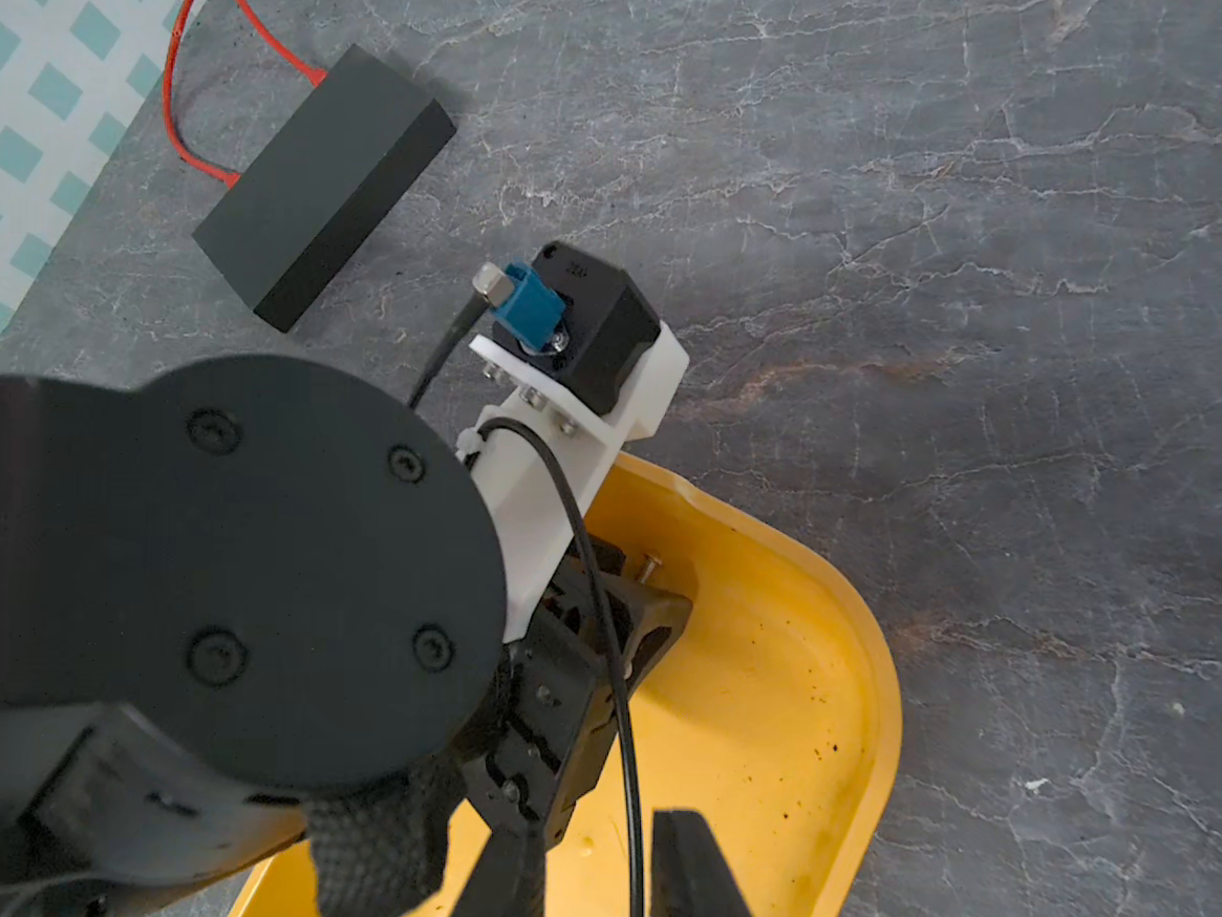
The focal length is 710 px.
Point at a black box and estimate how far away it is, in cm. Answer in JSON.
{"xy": [343, 160], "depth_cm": 42.6}
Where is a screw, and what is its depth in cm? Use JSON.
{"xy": [217, 658], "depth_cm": 8.5}
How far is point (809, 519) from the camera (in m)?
0.28
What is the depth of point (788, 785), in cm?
24.9
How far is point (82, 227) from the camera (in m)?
0.56
